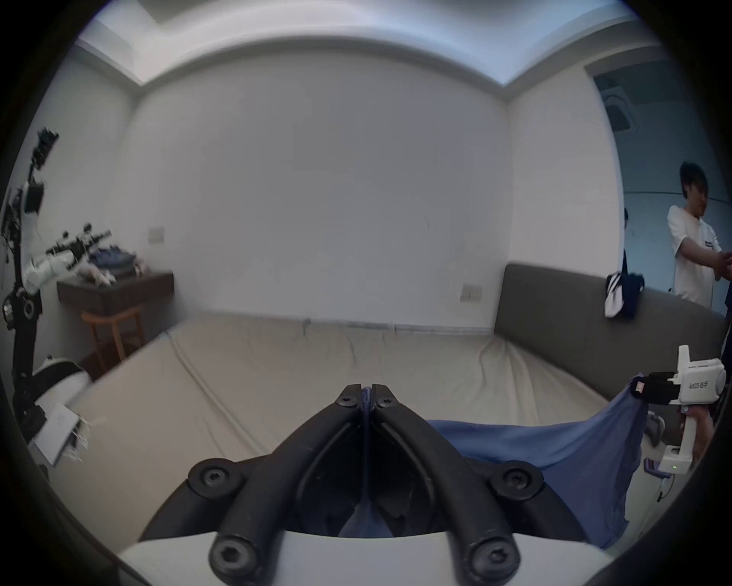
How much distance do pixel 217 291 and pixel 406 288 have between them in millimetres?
1171

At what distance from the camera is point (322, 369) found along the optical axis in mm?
767

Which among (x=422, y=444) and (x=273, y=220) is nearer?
(x=422, y=444)

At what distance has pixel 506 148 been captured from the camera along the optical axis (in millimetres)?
1159

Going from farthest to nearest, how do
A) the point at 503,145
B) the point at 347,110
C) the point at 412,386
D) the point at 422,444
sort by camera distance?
the point at 503,145
the point at 347,110
the point at 412,386
the point at 422,444

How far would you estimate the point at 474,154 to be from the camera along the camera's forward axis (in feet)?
3.778

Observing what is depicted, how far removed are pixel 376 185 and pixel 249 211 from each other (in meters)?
0.748

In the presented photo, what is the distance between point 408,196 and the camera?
117.3cm

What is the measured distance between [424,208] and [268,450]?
1322mm

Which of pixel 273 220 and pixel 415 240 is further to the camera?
pixel 415 240

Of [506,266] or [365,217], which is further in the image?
[506,266]

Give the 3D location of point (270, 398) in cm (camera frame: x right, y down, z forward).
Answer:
(-28.5, 31.2, 56.0)

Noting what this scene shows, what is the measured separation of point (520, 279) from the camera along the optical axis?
1155mm

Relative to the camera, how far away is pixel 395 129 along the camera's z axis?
1.064 m

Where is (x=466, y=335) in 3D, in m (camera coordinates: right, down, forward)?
(0.636, 0.261, 1.273)

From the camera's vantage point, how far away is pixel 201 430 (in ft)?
1.194

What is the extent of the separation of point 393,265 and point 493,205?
840 mm

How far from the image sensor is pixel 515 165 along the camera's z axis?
117.0cm

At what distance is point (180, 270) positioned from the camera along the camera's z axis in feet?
3.509

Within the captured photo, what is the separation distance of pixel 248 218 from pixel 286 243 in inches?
11.03

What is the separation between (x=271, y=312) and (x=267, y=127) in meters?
1.131

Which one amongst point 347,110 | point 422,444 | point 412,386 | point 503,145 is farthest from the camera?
point 503,145

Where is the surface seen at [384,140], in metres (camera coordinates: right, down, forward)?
(0.109, -0.907, 1.077)
